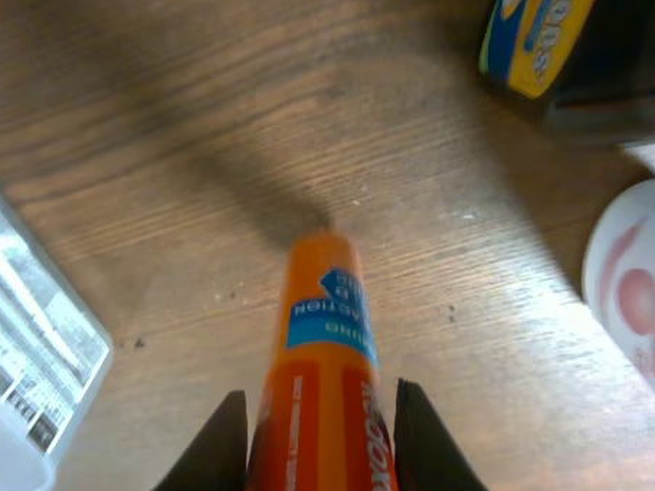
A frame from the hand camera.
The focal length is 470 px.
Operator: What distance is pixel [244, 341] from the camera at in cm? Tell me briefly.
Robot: Maybe 21.0 centimetres.
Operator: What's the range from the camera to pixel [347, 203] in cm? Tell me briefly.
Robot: Roughly 17.8 centimetres from the viewpoint.
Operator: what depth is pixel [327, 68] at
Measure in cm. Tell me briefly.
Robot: Close to 15.5 centimetres.
